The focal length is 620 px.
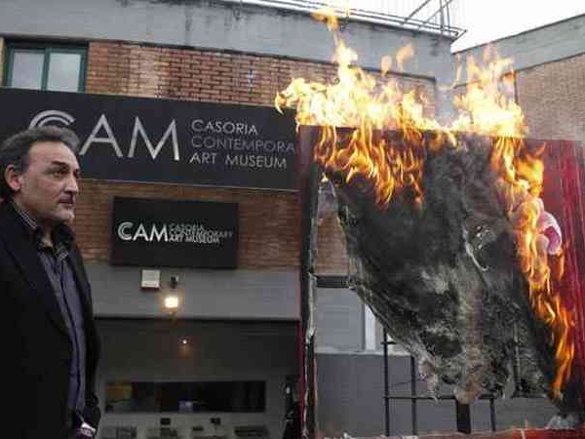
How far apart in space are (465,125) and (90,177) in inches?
171

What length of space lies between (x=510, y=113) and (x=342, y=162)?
2.11 metres

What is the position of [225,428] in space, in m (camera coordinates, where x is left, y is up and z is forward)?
(1.15, -3.60, 10.62)

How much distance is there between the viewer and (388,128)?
565 cm

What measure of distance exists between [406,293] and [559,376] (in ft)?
5.23

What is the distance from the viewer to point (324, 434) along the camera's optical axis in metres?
7.07

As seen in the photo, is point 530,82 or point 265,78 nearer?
point 265,78

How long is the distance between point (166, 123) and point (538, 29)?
15.5 meters

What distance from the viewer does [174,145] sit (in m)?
7.64

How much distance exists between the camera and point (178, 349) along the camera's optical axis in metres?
11.0

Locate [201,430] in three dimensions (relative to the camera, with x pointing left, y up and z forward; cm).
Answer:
(157, -364, 1063)

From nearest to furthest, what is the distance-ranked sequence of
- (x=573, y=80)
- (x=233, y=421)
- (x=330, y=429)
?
1. (x=330, y=429)
2. (x=233, y=421)
3. (x=573, y=80)

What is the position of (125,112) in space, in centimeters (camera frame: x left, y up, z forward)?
(206, 131, 760)

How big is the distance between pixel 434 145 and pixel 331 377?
3.31 metres

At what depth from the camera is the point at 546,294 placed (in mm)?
5538

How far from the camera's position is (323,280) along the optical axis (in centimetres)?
527

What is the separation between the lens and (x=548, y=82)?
18489 millimetres

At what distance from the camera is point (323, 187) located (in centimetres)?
530

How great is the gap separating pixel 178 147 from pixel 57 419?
591cm

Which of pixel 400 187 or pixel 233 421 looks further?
pixel 233 421

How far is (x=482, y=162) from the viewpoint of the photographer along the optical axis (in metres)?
5.52

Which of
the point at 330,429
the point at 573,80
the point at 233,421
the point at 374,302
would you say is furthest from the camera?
the point at 573,80
